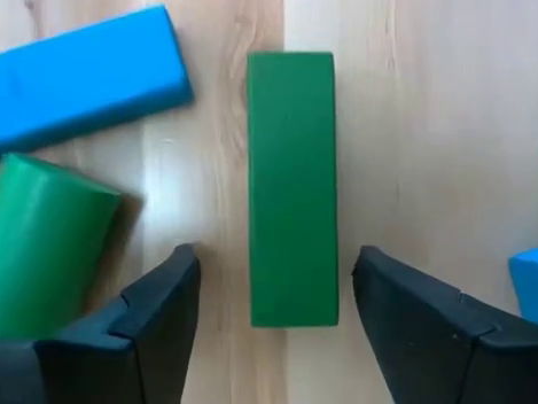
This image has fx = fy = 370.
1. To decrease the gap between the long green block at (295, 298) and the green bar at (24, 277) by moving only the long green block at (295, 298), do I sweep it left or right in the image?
left
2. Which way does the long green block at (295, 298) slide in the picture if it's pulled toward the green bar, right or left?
left
